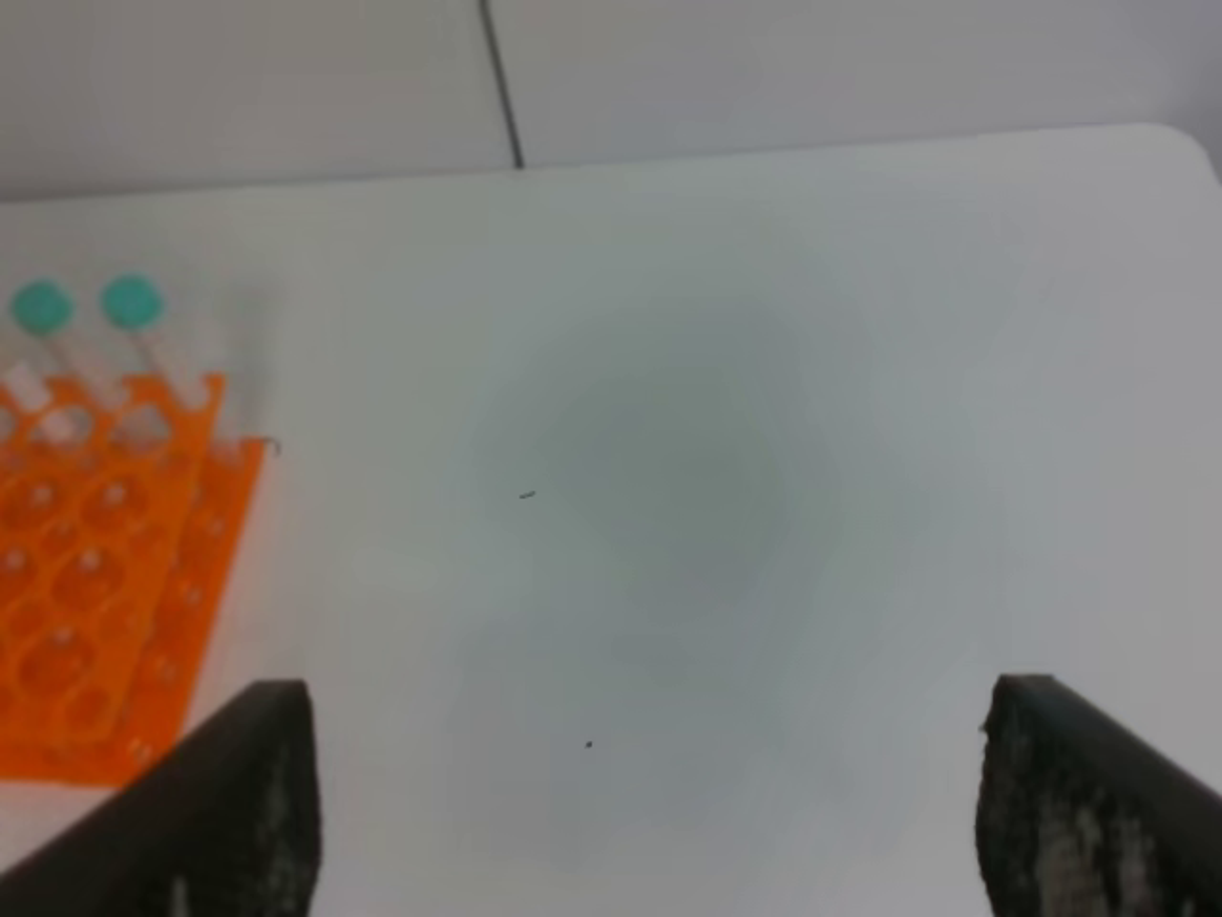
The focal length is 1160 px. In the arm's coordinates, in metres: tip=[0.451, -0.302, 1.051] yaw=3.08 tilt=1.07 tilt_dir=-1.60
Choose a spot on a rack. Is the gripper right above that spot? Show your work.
Rack: pixel (94, 593)
Spot straight below the gripper: below the image
Error right in the image ≈ -0.204 m
Error up in the image ≈ 0.187 m
Image right, in the arm's axes = (cos(yaw), sin(yaw)) = (cos(3.08), sin(3.08)) = (-0.998, 0.062)
Image up, in the arm's axes = (-sin(yaw), cos(yaw)) = (-0.062, -0.998)
Move = error right · image right + error up · image up = -0.204 · (-0.998, 0.062) + 0.187 · (-0.062, -0.998) = (0.192, -0.199) m
Goal = tip + move = (0.451, -0.302) + (0.192, -0.199) = (0.643, -0.501) m
Length of the move = √(0.192² + (-0.199)²) = 0.277 m
Lined up (within 0.02 m)? 0.277 ≥ 0.02, so no
